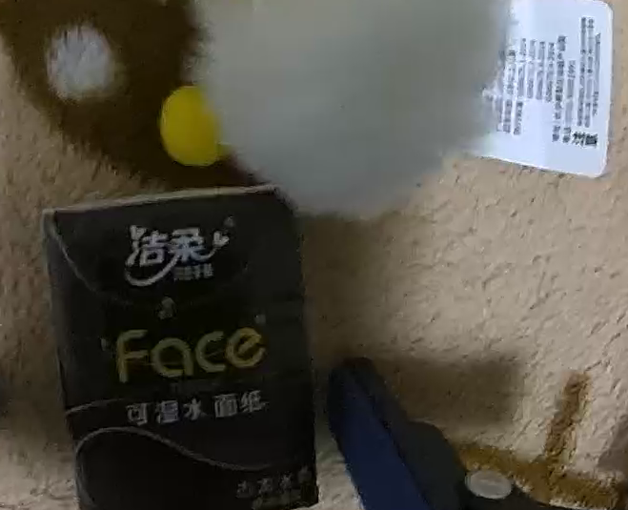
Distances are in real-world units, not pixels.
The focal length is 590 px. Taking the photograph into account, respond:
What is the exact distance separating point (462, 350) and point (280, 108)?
7.2cm

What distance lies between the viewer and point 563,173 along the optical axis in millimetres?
127

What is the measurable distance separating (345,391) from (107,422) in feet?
0.148

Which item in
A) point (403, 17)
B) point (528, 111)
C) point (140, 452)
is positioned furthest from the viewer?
point (528, 111)

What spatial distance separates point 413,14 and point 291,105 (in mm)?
22

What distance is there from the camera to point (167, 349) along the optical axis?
0.326 feet

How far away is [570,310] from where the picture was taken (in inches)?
5.11

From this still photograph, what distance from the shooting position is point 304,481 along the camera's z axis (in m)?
0.108

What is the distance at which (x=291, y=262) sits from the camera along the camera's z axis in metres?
0.106

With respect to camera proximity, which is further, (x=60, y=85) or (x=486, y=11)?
(x=60, y=85)

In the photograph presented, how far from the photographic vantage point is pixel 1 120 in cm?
11.1

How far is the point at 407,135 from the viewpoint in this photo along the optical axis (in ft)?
0.288

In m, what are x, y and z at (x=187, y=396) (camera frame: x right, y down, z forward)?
(-0.022, 0.025, 0.100)

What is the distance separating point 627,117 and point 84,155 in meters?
0.128

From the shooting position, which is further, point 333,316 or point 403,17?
point 333,316

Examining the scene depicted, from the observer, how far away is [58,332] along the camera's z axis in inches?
3.79

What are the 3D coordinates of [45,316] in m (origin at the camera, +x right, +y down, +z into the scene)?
(-0.054, 0.013, 0.110)

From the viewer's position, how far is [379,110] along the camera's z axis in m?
0.084

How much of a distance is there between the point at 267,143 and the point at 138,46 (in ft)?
0.149

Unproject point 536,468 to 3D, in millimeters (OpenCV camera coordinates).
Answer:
(57, 52, 132)

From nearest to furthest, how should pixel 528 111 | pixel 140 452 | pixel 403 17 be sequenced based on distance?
pixel 403 17
pixel 140 452
pixel 528 111

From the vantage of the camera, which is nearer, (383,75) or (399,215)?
(383,75)

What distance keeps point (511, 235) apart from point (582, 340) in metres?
0.033
